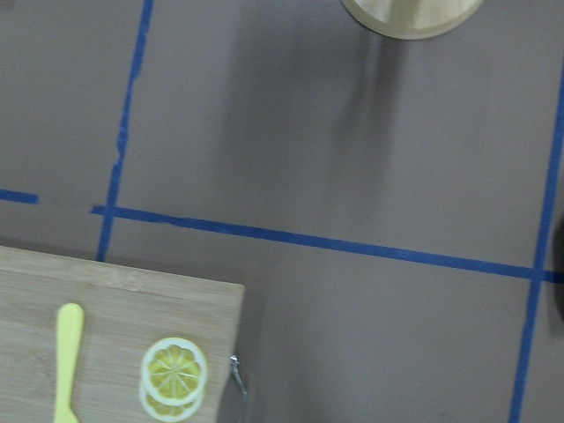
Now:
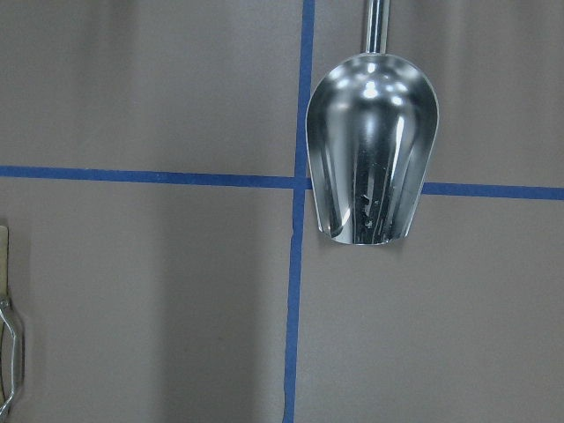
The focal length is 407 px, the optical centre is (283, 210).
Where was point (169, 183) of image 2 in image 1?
[411, 261]
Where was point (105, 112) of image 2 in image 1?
[355, 187]
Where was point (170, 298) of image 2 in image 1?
[400, 370]
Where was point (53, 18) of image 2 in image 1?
[314, 93]
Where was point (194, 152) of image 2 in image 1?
[438, 234]
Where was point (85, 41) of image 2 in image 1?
[343, 119]
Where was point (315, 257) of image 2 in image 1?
[545, 346]
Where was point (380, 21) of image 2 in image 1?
out of view
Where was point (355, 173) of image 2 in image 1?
out of view
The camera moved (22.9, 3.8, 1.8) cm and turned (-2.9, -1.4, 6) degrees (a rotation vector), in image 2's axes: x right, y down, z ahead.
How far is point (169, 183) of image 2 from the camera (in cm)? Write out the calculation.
Match in image 1: (411, 261)
Lens distortion: small
Corrected for the turn = (411, 261) rotated by (2.9, 1.4, -6) degrees = (425, 226)
Shift in x = 425 - 169 = 256 px
Pixels from centre = 425 - 283 = 142 px
Depth = (focal length * move right - pixels from centre * move ahead) / shift = (407 * 22.9 - 142 * 1.8) / 256 = (9320.3 - 255.6) / 256 = 9064.7 / 256 = 35.4 cm
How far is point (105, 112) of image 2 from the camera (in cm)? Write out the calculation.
Match in image 1: (355, 187)
Lens distortion: small
Corrected for the turn = (355, 187) rotated by (2.9, 1.4, -6) degrees = (362, 158)
Shift in x = 362 - 105 = 257 px
Pixels from centre = 362 - 283 = 79 px
Depth = (focal length * move right - pixels from centre * move ahead) / shift = (407 * 22.9 - 79 * 1.8) / 257 = (9320.3 - 142.2) / 257 = 9178.1 / 257 = 35.7 cm
